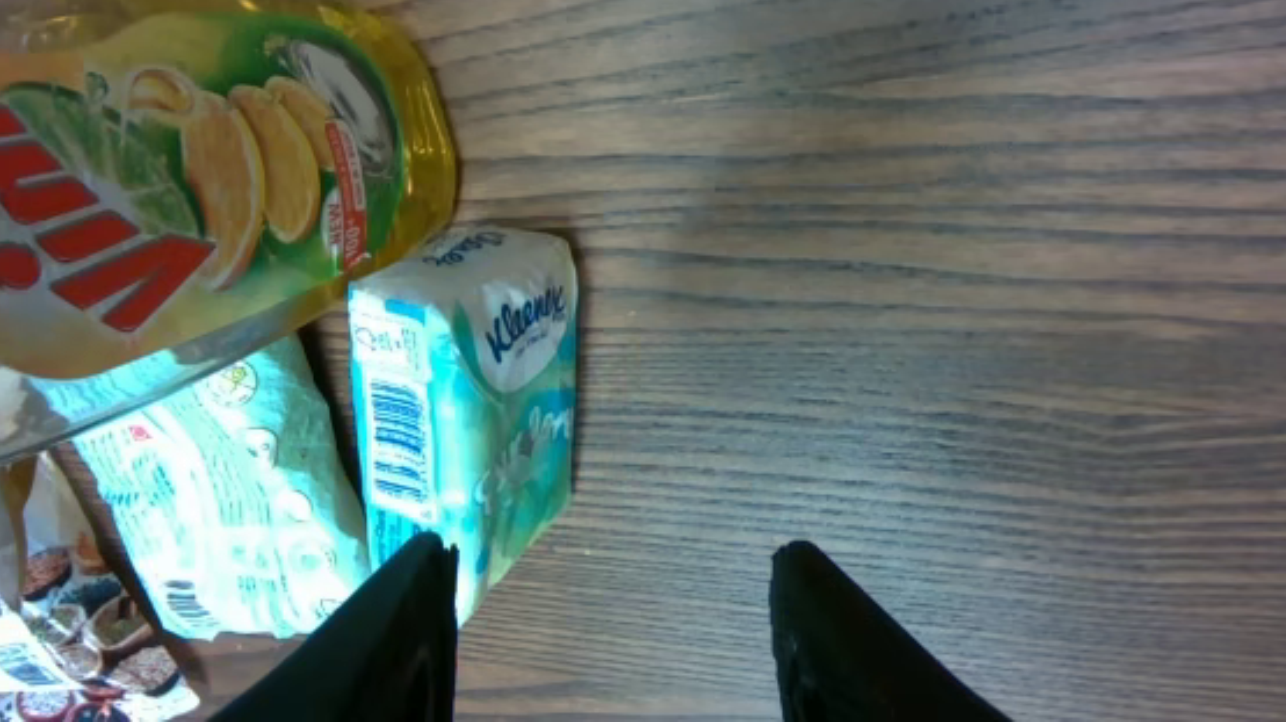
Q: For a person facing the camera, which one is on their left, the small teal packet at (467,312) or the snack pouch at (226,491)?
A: the small teal packet
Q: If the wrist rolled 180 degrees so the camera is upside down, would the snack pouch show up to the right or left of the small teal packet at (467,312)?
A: right
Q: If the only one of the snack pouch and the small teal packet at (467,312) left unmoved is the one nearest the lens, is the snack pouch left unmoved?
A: no
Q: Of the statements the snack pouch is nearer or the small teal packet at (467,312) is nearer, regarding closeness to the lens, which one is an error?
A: the snack pouch is nearer
